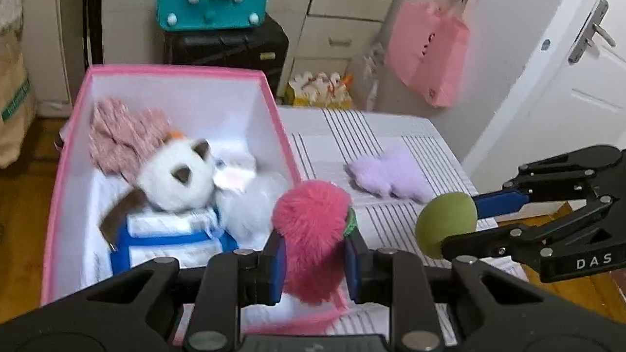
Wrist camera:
Work out how long the lilac plush seen at x=388, y=176 is. Report lengths in mm. -> Approx. 110 mm.
How far from the camera would you say the pink bag seen at x=427, y=60 is in mm? -> Approx. 1076 mm.
